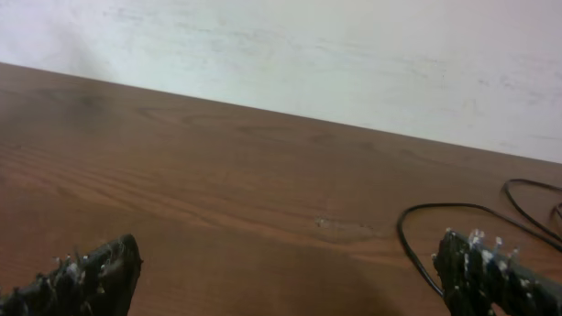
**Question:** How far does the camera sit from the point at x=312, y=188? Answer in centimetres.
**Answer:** About 41.4 centimetres

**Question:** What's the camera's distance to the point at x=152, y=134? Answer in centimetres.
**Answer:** About 49.0 centimetres

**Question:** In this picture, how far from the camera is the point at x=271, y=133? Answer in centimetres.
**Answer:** About 54.3 centimetres

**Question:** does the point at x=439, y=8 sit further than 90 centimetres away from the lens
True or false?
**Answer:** False

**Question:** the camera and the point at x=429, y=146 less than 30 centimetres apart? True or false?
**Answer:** False

